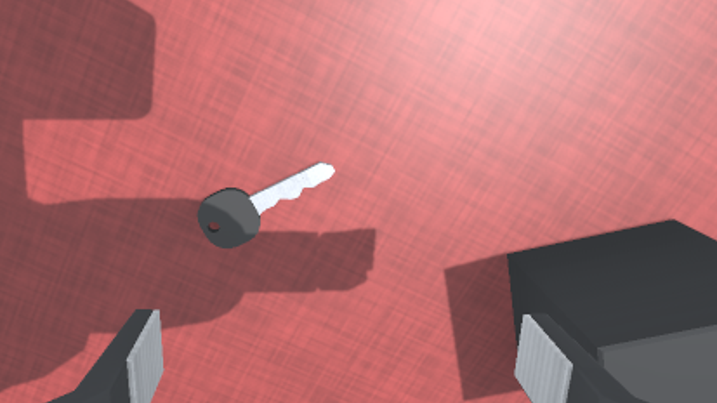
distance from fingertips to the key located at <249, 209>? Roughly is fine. 70 mm
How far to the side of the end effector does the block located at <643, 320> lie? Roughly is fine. 81 mm right
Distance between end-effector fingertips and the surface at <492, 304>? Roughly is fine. 97 mm
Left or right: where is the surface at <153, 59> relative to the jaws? left
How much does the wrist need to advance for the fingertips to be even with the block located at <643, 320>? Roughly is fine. 19 mm
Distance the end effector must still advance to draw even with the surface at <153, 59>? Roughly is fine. 64 mm
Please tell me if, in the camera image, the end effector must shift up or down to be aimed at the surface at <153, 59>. up
